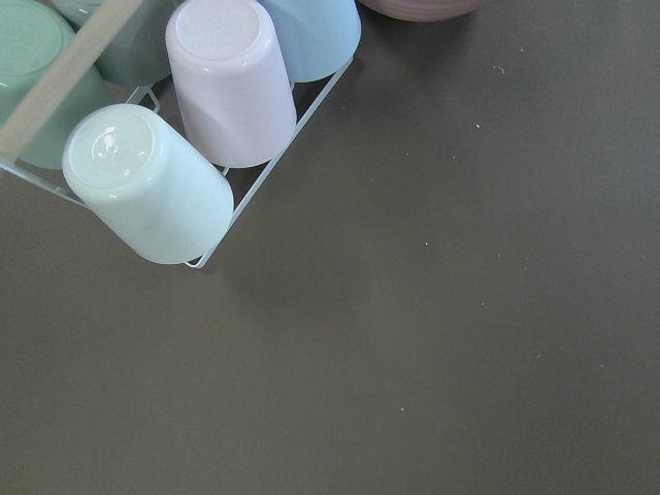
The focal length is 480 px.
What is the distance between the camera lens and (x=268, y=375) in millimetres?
384

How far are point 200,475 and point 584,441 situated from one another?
30.4 centimetres

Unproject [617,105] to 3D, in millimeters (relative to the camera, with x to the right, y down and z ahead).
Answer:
(247, -124, 411)

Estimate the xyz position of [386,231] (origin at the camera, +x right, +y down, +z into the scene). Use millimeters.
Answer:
(47, -15, 397)

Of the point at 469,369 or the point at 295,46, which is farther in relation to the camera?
the point at 469,369

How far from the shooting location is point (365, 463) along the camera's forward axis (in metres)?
0.376

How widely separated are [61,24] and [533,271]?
0.371 meters

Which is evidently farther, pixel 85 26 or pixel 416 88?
pixel 416 88

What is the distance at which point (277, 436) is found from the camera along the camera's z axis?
1.240ft

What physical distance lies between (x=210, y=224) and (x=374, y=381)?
18.5 cm

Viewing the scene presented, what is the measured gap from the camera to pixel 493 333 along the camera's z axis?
0.387 m

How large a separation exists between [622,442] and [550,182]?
0.711ft

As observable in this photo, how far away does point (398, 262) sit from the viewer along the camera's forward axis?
1.293 ft

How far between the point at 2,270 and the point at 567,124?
0.490m

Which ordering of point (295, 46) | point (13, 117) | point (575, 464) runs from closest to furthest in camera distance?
point (13, 117), point (295, 46), point (575, 464)

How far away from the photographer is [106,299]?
1.282 feet

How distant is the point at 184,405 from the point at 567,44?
44.5 centimetres

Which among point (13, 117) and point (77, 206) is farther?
point (77, 206)

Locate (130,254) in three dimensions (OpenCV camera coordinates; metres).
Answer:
(-0.165, 0.004, 0.395)

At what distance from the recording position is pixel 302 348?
386 millimetres

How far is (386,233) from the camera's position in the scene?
39.7 centimetres

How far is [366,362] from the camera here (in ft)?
1.262

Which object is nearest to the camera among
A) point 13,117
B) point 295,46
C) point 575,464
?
point 13,117
